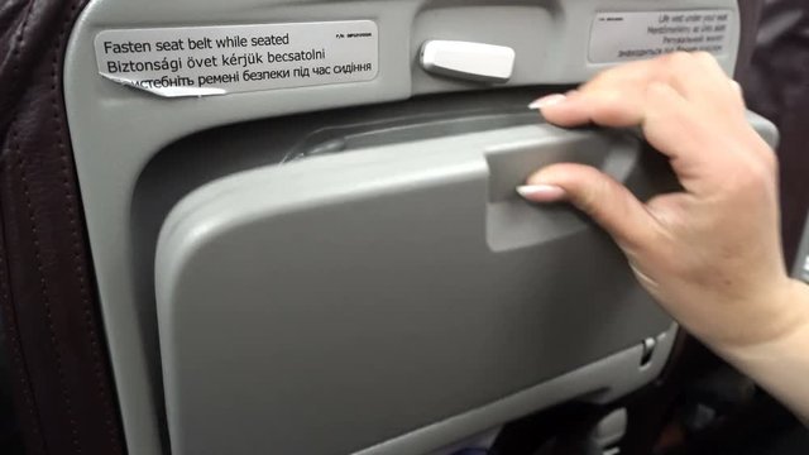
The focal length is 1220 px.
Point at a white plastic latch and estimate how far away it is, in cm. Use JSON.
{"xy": [468, 60], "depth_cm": 65.8}
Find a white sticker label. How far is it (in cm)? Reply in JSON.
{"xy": [239, 56], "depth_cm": 59.1}
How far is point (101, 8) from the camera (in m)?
0.56
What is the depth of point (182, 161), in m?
0.63
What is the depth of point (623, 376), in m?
0.85
